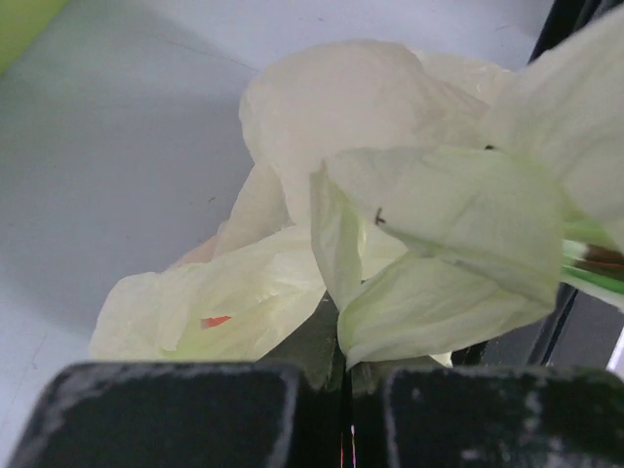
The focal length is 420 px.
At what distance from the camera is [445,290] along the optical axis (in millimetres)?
89

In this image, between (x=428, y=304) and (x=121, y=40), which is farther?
(x=121, y=40)

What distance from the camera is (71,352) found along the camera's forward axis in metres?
0.361

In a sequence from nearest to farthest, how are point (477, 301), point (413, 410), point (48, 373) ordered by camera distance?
point (413, 410)
point (477, 301)
point (48, 373)

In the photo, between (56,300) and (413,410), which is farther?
(56,300)

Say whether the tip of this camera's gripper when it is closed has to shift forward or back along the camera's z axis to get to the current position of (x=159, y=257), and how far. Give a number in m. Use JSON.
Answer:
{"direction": "forward", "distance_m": 0.217}

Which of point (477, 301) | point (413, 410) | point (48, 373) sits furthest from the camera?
point (48, 373)

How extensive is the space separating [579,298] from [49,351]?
46.5 cm

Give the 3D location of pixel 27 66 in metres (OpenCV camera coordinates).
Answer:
(-0.231, -0.137, 0.367)

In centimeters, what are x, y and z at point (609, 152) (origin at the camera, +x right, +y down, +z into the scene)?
(5.7, -1.6, 7.5)

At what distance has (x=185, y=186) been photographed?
0.368 metres

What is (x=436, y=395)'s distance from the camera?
0.105 feet

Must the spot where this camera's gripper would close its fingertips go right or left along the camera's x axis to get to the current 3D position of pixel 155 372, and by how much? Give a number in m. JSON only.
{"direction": "left", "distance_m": 0.027}

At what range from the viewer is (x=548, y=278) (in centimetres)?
8.1

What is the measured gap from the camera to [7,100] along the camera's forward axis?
365mm

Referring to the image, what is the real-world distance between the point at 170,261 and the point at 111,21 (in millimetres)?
208

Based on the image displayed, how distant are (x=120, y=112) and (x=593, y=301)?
0.457 meters

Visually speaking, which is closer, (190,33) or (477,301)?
(477,301)

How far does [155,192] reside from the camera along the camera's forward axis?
367 millimetres

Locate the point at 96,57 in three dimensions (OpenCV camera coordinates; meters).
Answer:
(-0.179, -0.148, 0.369)

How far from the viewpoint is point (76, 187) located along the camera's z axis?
14.37 inches

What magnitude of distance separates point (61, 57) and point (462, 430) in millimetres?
433

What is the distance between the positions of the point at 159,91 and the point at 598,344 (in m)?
0.460

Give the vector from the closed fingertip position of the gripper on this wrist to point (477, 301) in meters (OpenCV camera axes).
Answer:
(0.021, -0.005, -0.062)

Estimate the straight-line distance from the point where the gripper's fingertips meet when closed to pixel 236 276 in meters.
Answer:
0.051

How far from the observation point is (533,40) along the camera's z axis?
15.15 inches

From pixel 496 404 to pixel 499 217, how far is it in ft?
0.203
